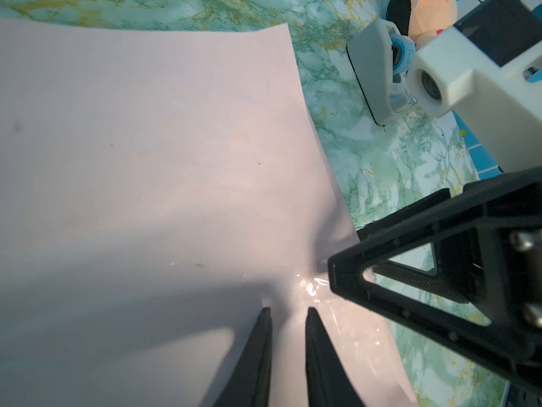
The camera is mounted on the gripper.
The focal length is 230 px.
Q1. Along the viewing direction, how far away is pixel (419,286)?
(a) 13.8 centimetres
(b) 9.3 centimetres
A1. (a)

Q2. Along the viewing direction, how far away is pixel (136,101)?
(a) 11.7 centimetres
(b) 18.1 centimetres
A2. (a)

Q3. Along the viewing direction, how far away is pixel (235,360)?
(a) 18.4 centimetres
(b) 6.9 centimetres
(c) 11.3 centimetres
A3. (c)

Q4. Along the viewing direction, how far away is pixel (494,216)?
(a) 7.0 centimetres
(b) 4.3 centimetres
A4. (a)

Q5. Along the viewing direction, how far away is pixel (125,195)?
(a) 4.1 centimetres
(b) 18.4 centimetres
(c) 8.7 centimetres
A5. (c)

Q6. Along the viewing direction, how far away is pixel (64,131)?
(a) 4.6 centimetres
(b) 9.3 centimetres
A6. (b)

